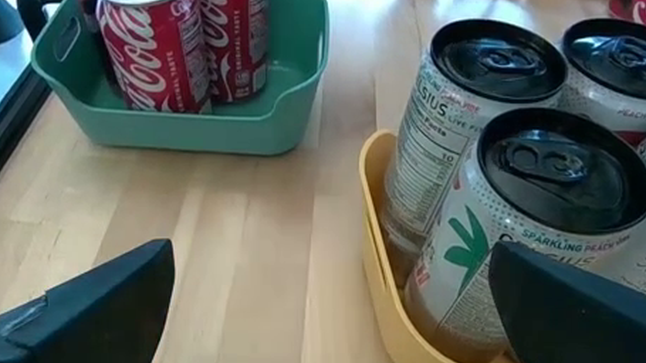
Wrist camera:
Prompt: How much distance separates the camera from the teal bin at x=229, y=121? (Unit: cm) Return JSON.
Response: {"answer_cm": 31.8}

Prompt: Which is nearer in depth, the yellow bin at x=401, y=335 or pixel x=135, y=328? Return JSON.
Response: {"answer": "pixel x=135, y=328"}

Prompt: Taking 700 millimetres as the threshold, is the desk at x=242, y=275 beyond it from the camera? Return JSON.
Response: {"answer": false}

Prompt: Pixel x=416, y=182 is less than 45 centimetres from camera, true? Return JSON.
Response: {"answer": true}

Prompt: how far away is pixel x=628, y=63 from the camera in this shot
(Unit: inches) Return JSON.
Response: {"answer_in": 8.0}

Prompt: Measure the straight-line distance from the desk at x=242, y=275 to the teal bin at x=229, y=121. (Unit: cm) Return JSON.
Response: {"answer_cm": 10.7}

